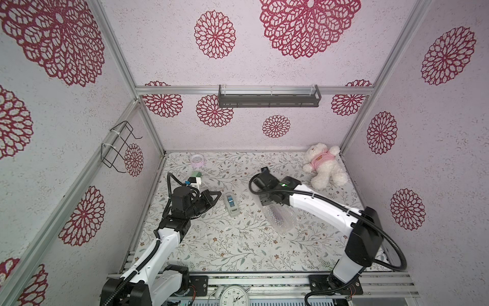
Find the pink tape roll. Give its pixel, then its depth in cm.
(198, 162), 115.1 cm
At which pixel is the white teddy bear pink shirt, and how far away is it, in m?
(322, 161), 1.070 m
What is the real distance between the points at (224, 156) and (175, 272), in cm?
72.5
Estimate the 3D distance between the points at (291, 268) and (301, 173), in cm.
53.0
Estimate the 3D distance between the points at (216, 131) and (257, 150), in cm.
29.5
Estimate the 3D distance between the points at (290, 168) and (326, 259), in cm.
52.1
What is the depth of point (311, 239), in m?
0.879
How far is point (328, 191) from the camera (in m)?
1.045
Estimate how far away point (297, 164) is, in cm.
117.6
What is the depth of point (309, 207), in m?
0.532
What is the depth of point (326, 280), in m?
0.763
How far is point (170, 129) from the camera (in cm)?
113.9
